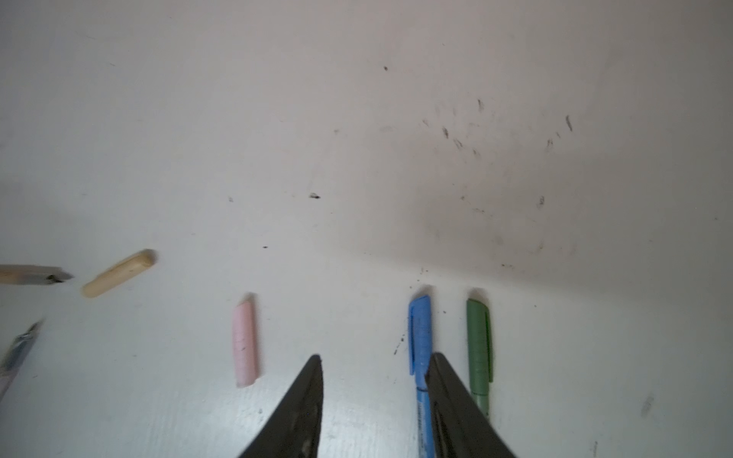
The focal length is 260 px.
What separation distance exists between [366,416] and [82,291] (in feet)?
0.86

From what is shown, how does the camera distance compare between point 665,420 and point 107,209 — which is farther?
point 107,209

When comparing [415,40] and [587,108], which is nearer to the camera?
[587,108]

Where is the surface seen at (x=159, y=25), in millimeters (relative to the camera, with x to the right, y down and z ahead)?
(-237, -202, 280)

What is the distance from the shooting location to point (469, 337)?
186 millimetres

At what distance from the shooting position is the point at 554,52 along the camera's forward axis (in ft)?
0.73

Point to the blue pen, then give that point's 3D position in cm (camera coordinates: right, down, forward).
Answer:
[419,337], at (3.2, 7.8, 18.5)

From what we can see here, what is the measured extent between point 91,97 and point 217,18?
15.6 cm

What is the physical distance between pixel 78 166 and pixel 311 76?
0.25 metres

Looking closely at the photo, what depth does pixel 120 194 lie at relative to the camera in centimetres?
24.7

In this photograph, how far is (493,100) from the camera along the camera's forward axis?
0.727 ft

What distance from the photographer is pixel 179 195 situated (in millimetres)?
240

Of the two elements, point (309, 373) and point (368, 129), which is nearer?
point (309, 373)

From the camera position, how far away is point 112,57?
11.03 inches

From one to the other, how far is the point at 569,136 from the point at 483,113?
0.07 m

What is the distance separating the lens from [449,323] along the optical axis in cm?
19.4

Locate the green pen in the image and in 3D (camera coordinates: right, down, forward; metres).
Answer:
(479, 341), at (0.073, 0.078, 0.181)

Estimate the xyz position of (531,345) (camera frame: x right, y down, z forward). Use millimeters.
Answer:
(112, 84, 185)

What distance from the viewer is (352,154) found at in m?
0.23
